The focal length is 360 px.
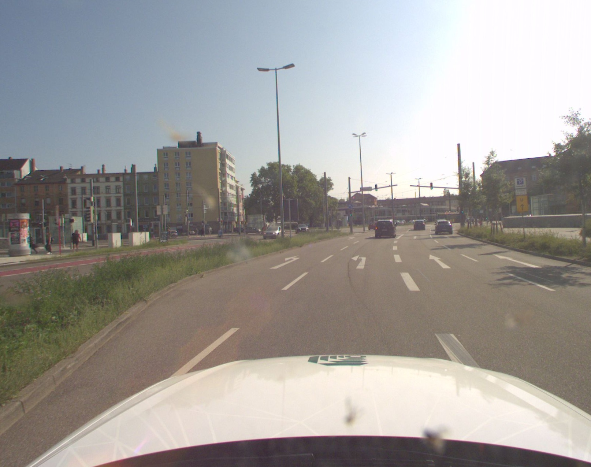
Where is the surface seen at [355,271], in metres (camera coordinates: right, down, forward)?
(1.94, 1.18, 11.14)

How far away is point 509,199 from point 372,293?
824 inches

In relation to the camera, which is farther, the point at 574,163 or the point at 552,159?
the point at 552,159

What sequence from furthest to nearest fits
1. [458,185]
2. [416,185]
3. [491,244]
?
1. [416,185]
2. [458,185]
3. [491,244]

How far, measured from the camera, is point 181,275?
989 cm

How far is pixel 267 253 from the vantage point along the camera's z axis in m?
17.2

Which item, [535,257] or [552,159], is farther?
[535,257]

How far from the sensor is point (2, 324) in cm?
542

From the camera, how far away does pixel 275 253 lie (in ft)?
60.2

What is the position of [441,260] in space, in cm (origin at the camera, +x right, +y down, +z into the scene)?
(573, 106, 1332)

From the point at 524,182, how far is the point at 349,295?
52.2 feet

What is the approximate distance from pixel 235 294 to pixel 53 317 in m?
3.14

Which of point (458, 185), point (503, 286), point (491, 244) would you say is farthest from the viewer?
point (458, 185)

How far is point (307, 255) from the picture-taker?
1724cm

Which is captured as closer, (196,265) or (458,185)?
(196,265)

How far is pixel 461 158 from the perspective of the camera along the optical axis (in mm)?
41554

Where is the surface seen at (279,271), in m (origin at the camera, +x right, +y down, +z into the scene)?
(-0.46, 1.21, 11.53)

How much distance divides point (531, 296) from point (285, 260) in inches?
393

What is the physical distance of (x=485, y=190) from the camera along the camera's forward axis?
78.7 feet

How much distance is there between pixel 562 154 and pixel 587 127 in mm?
1493

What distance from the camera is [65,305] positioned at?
22.4ft

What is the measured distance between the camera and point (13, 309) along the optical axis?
6854 millimetres

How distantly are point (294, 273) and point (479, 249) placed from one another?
11.4 m
